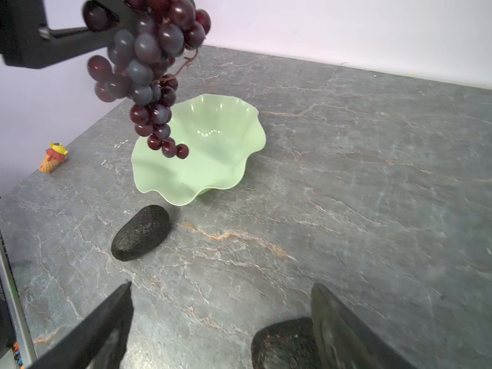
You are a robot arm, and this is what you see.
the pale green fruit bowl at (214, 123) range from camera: 41.0 cm.
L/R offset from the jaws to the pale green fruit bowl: 0.6 cm to the left.
